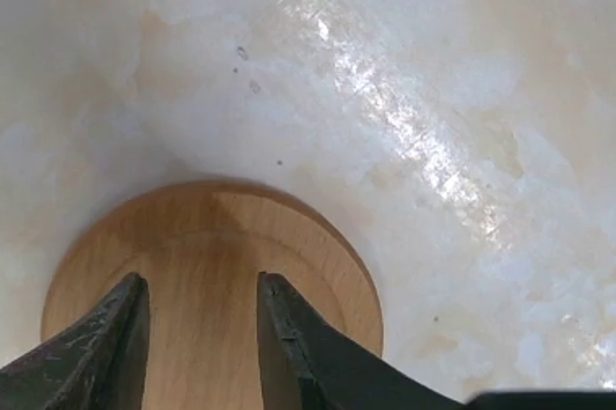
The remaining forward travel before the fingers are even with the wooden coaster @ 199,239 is 17 millimeters.
